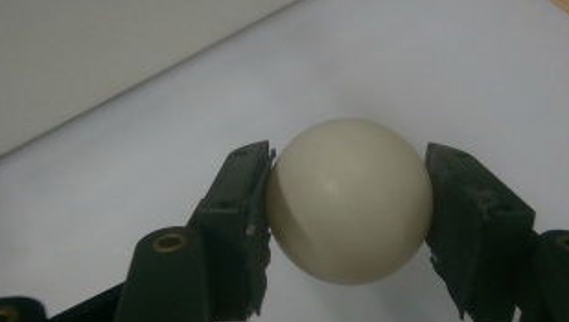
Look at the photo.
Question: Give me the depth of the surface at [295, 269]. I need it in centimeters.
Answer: Approximately 19.8 cm

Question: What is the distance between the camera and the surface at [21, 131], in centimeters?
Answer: Approximately 21.7 cm

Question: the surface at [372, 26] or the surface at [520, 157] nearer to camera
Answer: The surface at [520, 157]

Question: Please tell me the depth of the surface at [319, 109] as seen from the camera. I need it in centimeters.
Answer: Approximately 23.5 cm

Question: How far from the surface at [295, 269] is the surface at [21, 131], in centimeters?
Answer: Approximately 16.0 cm

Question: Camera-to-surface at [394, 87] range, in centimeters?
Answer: Approximately 23.9 cm

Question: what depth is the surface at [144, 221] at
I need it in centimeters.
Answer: Approximately 21.2 cm

